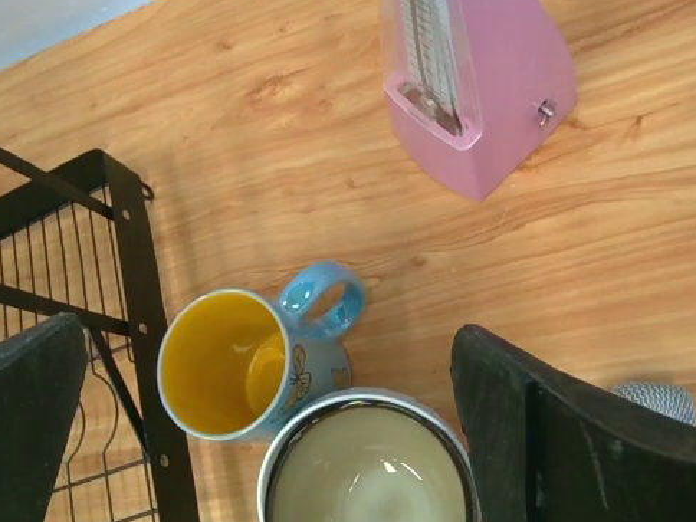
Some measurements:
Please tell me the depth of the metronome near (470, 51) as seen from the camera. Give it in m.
0.331 meters
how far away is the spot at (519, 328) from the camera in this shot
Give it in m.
0.411 meters
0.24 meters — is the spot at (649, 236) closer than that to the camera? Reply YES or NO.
NO
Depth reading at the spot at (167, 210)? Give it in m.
0.527 meters
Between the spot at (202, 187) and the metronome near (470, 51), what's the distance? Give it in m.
0.274 meters
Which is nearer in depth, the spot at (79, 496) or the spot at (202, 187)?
the spot at (79, 496)
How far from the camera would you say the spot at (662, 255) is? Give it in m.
0.398 meters
